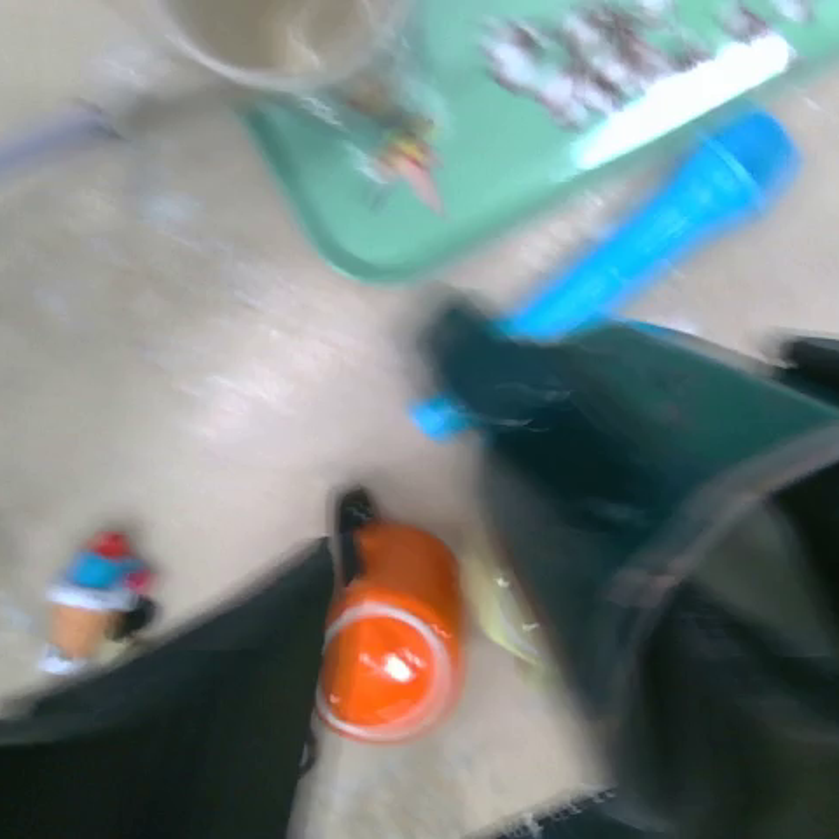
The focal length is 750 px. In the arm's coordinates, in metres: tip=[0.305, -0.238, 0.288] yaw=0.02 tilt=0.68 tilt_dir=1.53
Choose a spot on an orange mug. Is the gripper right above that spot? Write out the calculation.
Orange mug: at (392, 638)
Spot straight below the gripper: (480, 388)
Gap right in the image: about -0.042 m
Gap up in the image: about -0.109 m
Image right, in the arm's axes = (cos(yaw), sin(yaw)) = (cos(0.02), sin(0.02)) = (1.000, 0.020)
Image up, in the arm's axes = (-sin(yaw), cos(yaw)) = (-0.020, 1.000)
Move = gap right * image right + gap up * image up = -0.042 * (1.000, 0.020) + (-0.109) * (-0.020, 1.000) = (-0.040, -0.110) m
New position = tip + move = (0.305, -0.238) + (-0.040, -0.110) = (0.265, -0.348) m
Distance to move = sqrt((-0.040)^2 + (-0.110)^2) = 0.117 m
Lined up (within 0.02 m)? 0.117 >= 0.02, so no
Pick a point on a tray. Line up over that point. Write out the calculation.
Tray: at (511, 158)
Spot straight below the gripper: (480, 388)
Gap right in the image: about 0.015 m
Gap up in the image: about 0.122 m
Image right, in the arm's axes = (cos(yaw), sin(yaw)) = (cos(0.02), sin(0.02)) = (1.000, 0.020)
Image up, in the arm's axes = (-sin(yaw), cos(yaw)) = (-0.020, 1.000)
Move = gap right * image right + gap up * image up = 0.015 * (1.000, 0.020) + 0.122 * (-0.020, 1.000) = (0.013, 0.122) m
New position = tip + move = (0.305, -0.238) + (0.013, 0.122) = (0.318, -0.116) m
Distance to move = sqrt(0.013^2 + 0.122^2) = 0.123 m
Lined up before the move (within 0.02 m)? 0.123 >= 0.02, so no
